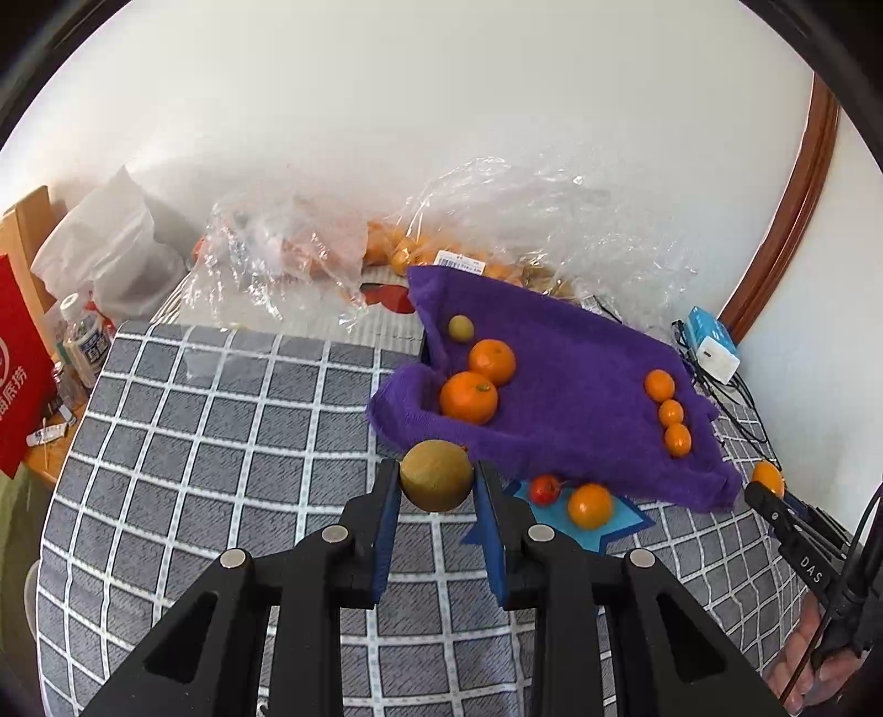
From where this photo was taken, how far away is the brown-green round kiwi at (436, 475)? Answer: 104 millimeters
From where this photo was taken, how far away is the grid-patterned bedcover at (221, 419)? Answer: 207 millimeters
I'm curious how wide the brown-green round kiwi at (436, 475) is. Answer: 25 millimeters
